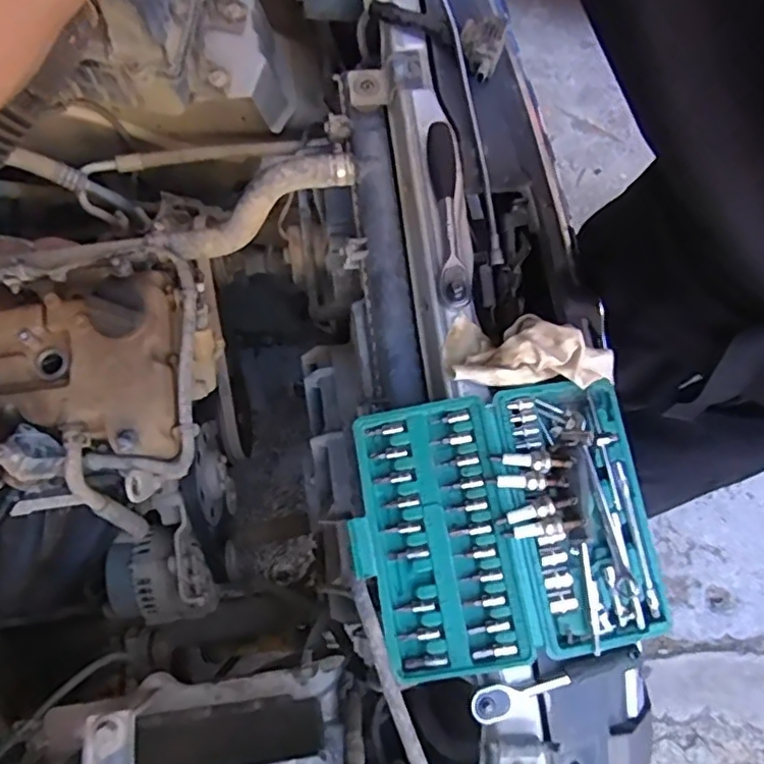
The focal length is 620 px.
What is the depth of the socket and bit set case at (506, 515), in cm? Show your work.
Edges: (352, 556), (644, 506)
Real size across the line of sight ~ 26.2 cm
Apparent size = sqrt((644 - 352)**2 + (556 - 506)**2) = 296 px
Distance from the camera = focal length * real size / apparent size = 620 * 26.2 / 296 = 54.9 cm
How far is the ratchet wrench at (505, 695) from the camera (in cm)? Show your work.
Edges: (471, 711), (640, 654)
Real size across the line of sight ~ 15.1 cm
Apparent size = sqrt((640 - 471)**2 + (711 - 654)**2) = 178 px
Distance from the camera = focal length * real size / apparent size = 620 * 15.1 / 178 = 52.6 cm
